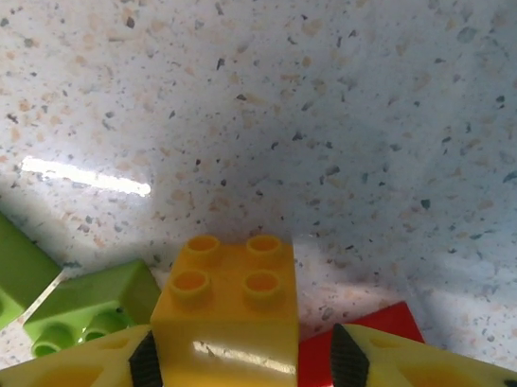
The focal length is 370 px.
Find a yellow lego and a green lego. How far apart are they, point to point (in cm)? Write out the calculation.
Yellow lego: at (226, 334), depth ≈ 7.8 cm
Green lego: at (90, 306), depth ≈ 9.6 cm
Gap across the image ≈ 3.6 cm
Depth gap = 9.6 - 7.8 = 1.8 cm
Distance = √(gap across the image² + depth gap²) = √(3.6² + 1.8²) = 4.0 cm
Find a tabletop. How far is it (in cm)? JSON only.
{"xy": [316, 88], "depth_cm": 8.6}
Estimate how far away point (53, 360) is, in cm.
7.1
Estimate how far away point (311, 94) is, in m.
0.086
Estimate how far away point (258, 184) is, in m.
0.097
